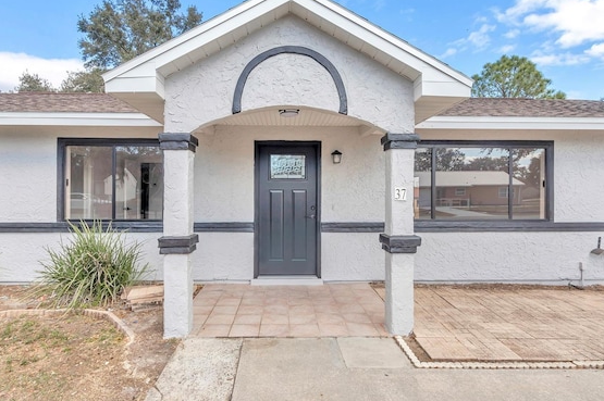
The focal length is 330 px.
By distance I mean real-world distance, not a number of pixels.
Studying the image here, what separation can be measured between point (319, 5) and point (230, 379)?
11.6 feet

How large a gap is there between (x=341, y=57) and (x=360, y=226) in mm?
2955

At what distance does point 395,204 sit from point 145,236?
4133 millimetres

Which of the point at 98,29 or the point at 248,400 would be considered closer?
the point at 248,400

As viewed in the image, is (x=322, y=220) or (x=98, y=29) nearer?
(x=322, y=220)

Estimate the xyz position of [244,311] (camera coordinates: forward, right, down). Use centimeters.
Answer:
(421, -74, 142)

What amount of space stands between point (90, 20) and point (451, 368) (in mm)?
24566

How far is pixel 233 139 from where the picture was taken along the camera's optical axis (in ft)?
17.7

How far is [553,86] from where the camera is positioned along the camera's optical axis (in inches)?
736

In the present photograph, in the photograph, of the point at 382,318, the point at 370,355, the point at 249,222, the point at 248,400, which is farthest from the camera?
the point at 249,222

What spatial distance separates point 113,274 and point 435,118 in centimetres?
527

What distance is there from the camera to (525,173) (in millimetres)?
5636

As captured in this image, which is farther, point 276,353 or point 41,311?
point 41,311

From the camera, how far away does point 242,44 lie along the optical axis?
11.0ft

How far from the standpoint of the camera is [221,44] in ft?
10.8

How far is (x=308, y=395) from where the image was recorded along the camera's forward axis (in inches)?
100

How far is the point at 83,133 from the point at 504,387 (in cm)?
637

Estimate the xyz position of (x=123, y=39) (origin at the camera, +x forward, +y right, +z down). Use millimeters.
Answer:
(19357, -10914, -9847)

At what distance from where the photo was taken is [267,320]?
3.94 m

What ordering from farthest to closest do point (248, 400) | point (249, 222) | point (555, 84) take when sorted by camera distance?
1. point (555, 84)
2. point (249, 222)
3. point (248, 400)

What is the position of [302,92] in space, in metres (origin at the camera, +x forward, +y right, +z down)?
(3.40, 0.00, -1.14)

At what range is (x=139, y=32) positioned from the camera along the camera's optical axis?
765 inches

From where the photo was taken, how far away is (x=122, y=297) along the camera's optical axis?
4.42 meters
